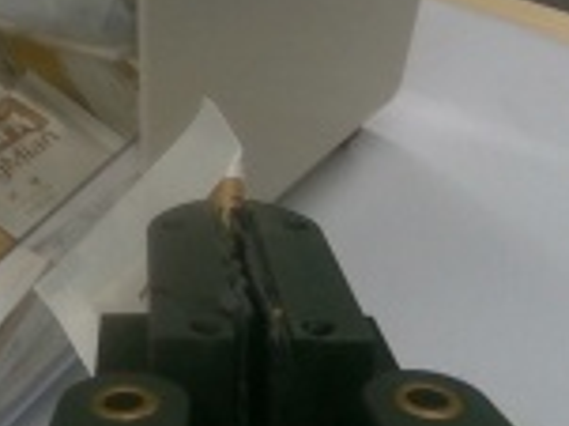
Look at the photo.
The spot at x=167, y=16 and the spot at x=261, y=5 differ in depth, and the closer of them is the spot at x=167, y=16.
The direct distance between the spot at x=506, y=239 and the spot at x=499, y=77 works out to 0.109 m.
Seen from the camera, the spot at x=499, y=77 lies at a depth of 0.389 m.
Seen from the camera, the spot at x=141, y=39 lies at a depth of 0.176 m.
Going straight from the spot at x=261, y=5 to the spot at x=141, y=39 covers 0.047 m.
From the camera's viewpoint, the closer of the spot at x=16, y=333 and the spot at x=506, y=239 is the spot at x=16, y=333.
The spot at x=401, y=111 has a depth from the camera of 0.360 m.
